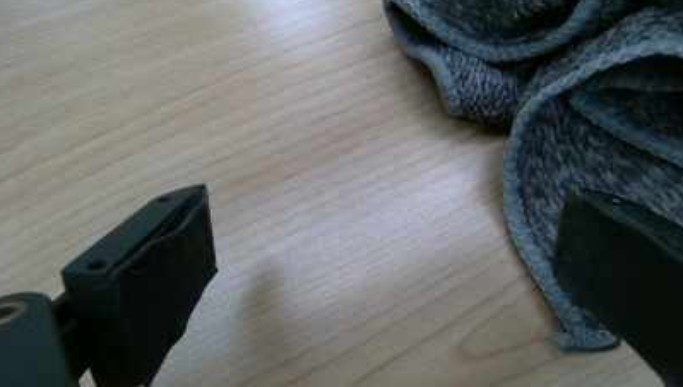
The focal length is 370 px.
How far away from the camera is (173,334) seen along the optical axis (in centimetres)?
7.6

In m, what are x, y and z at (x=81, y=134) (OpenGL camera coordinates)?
(-0.101, 0.023, -0.144)

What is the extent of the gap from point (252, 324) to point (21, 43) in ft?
0.554

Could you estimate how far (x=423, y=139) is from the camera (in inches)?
5.22

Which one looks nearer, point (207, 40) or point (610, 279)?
point (610, 279)

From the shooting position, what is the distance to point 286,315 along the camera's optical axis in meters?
0.110

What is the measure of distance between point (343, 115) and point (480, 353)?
0.091 metres

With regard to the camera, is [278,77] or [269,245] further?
[278,77]

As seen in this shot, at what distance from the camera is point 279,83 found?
0.486 feet

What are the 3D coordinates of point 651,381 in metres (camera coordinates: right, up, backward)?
(0.082, -0.050, -0.097)

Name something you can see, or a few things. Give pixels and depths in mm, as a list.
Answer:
- cloth (581, 100): 114 mm

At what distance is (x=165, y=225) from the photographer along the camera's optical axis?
0.076m

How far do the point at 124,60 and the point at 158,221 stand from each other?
12.0 cm

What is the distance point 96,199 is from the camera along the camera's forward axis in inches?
5.17

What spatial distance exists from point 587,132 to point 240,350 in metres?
0.126

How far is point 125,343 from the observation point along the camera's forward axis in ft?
0.204

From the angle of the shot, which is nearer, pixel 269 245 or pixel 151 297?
pixel 151 297

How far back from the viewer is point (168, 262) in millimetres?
74
